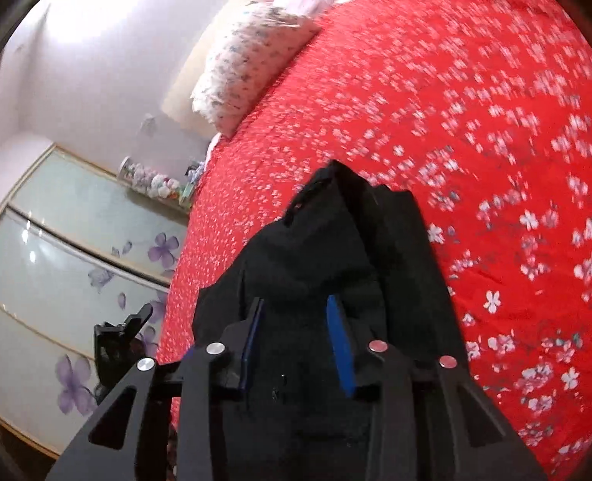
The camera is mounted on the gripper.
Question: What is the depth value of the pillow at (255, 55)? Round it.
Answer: 74 cm

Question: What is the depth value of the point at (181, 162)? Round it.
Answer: 189 cm

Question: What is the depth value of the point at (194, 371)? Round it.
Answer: 6 cm

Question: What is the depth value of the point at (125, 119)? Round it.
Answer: 147 cm

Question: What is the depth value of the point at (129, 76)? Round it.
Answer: 119 cm

